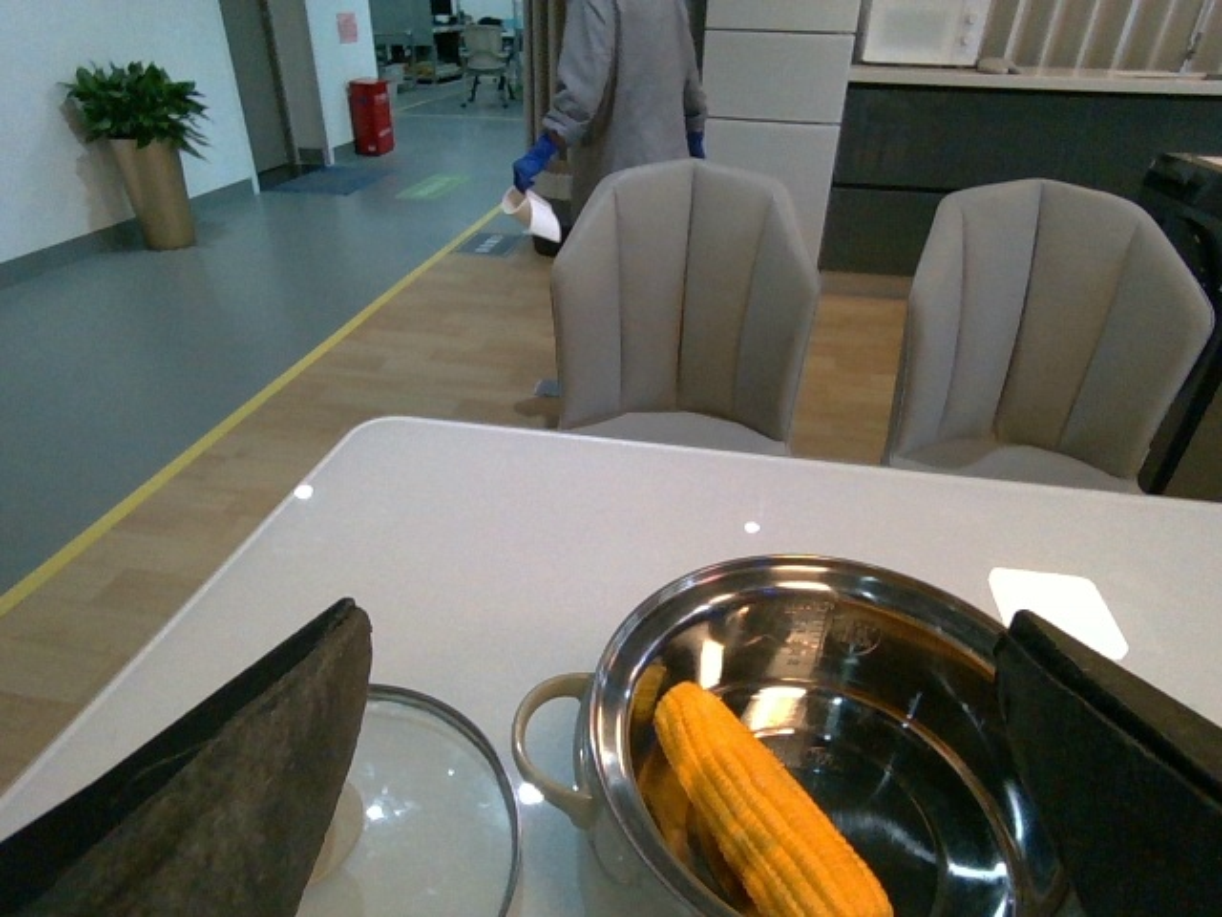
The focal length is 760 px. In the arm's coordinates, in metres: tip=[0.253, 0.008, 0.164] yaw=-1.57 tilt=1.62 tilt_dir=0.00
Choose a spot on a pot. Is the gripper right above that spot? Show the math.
Pot: pixel (631, 658)
Going straight down, the gripper lands: below the image
Error right in the image: about 0.009 m
Error up in the image: about 0.221 m
Image right, in the arm's axes = (cos(yaw), sin(yaw)) = (cos(-1.57), sin(-1.57)) = (0.001, -1.000)
Image up, in the arm's axes = (-sin(yaw), cos(yaw)) = (1.000, 0.001)
Move = error right * image right + error up * image up = 0.009 * (0.001, -1.000) + 0.221 * (1.000, 0.001) = (0.221, -0.009) m
Goal = tip + move = (0.253, 0.008) + (0.221, -0.009) = (0.474, -0.001) m
Length of the move = sqrt(0.221^2 + (-0.009)^2) = 0.221 m
Lined up (within 0.02 m)? 0.221 >= 0.02, so no
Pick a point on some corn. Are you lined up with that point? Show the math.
Corn: pixel (762, 810)
Going straight down, the gripper lands: below the image
Error right in the image: about 0.066 m
Error up in the image: about 0.148 m
Image right, in the arm's axes = (cos(yaw), sin(yaw)) = (cos(-1.57), sin(-1.57)) = (0.001, -1.000)
Image up, in the arm's axes = (-sin(yaw), cos(yaw)) = (1.000, 0.001)
Move = error right * image right + error up * image up = 0.066 * (0.001, -1.000) + 0.148 * (1.000, 0.001) = (0.148, -0.066) m
Goal = tip + move = (0.253, 0.008) + (0.148, -0.066) = (0.401, -0.058) m
Length of the move = sqrt(0.148^2 + (-0.066)^2) = 0.162 m
Lined up (within 0.02 m)? 0.162 >= 0.02, so no
